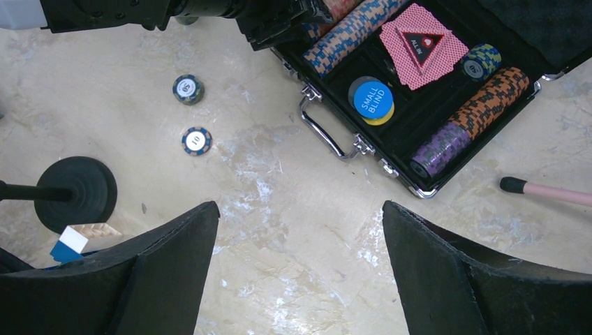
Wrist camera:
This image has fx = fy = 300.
The true width of the chip at (196, 142) is 4.2 cm.
The real width of the round blue button is roughly 5.0 cm.
